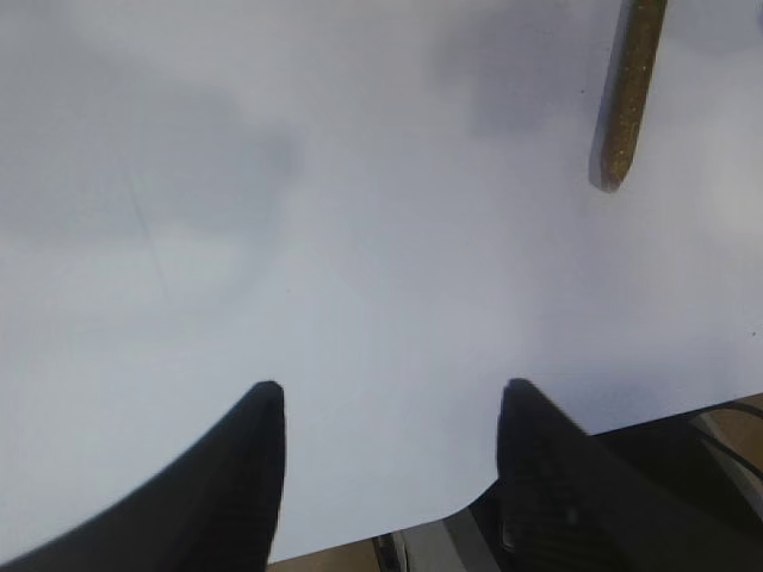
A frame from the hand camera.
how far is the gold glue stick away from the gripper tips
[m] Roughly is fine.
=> 0.21 m.
